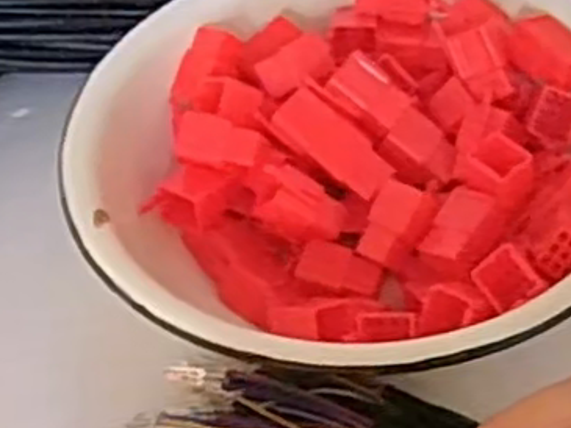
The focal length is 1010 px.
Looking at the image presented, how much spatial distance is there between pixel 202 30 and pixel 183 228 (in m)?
0.09

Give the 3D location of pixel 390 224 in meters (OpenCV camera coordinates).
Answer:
(0.039, 0.004, 0.369)

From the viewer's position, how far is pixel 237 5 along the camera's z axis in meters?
0.43

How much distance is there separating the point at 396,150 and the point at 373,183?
1.7cm

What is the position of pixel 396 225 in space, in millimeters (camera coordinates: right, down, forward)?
(41, 4, 368)

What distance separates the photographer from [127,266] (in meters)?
0.33

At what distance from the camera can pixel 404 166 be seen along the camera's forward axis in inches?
15.20

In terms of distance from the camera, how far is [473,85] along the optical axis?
394 millimetres

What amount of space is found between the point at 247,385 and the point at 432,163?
115mm

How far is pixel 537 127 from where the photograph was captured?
1.252 feet

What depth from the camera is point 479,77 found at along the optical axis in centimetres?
39.3

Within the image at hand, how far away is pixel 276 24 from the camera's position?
43.4 centimetres

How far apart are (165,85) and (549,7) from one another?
16.0 cm

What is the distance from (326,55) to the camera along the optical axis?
0.41m

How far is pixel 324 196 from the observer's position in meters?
0.38

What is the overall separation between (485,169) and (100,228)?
13.7cm

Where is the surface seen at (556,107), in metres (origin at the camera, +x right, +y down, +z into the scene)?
(0.103, -0.041, 0.378)
